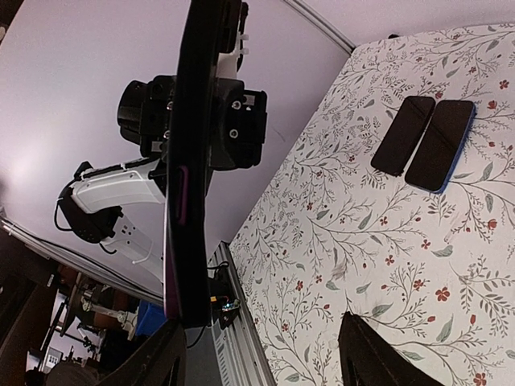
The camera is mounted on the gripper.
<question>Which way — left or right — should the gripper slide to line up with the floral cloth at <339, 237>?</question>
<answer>Right</answer>
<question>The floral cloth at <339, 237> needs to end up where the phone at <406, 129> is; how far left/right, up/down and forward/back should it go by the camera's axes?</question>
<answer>Right: 106 mm, up: 174 mm, back: 39 mm</answer>
